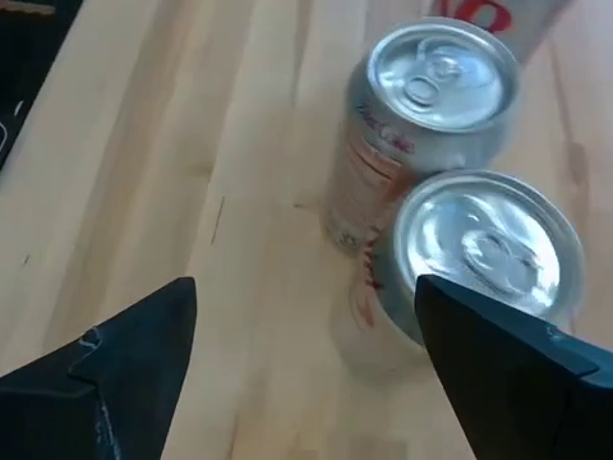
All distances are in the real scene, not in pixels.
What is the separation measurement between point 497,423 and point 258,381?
0.162 m

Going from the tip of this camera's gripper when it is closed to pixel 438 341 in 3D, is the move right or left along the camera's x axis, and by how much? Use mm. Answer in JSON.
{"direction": "right", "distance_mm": 30}

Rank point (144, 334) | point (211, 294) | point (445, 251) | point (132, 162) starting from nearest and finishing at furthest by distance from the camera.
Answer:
point (144, 334), point (445, 251), point (211, 294), point (132, 162)

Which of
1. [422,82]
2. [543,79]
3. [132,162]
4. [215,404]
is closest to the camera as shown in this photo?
[422,82]

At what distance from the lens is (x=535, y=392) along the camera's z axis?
0.073 meters

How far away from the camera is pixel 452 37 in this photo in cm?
16.7

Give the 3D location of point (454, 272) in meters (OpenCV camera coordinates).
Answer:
(0.044, 0.013, 0.127)

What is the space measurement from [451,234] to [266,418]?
0.146 m

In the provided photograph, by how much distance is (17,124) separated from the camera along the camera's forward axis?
0.276 metres

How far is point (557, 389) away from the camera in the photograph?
0.069 meters

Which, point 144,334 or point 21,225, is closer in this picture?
point 144,334

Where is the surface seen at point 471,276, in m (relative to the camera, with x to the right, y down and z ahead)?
(0.049, 0.014, 0.127)

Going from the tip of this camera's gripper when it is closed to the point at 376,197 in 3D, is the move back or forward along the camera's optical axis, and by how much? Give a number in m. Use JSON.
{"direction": "forward", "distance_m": 0.067}

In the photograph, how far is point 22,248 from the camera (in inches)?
9.68

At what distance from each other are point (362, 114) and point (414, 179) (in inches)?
1.21

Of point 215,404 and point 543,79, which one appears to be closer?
point 215,404

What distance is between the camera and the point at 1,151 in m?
0.261

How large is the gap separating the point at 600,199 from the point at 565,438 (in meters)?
0.264

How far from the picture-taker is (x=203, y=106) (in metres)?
0.294

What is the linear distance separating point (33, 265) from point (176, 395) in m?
0.207

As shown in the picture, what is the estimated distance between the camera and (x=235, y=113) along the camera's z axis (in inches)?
11.56

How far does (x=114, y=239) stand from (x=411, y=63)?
0.198 m

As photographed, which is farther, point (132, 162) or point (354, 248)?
point (132, 162)

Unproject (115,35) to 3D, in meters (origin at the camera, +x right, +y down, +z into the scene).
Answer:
(-0.153, -0.156, 0.318)

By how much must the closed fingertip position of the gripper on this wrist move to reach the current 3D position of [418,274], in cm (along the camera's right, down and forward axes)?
(3.0, -0.5, 1.5)

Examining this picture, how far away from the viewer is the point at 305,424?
21.8 centimetres

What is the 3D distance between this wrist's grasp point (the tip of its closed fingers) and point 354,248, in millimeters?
134
